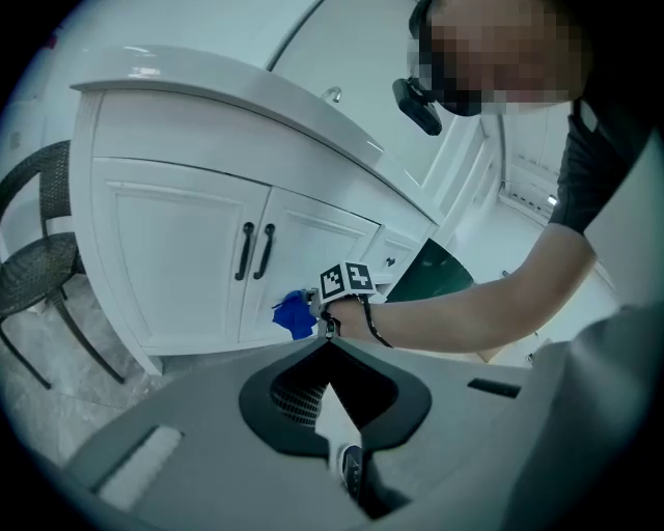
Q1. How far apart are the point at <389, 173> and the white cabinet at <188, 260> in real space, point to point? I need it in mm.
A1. 438mm.

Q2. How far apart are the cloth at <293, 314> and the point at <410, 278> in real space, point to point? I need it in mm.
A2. 784mm.

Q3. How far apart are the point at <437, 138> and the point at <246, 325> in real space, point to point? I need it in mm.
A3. 1903mm.

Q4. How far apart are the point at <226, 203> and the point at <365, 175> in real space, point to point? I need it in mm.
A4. 272mm.

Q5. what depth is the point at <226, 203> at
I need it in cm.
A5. 21cm.

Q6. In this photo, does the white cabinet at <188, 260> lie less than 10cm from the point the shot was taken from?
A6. No.

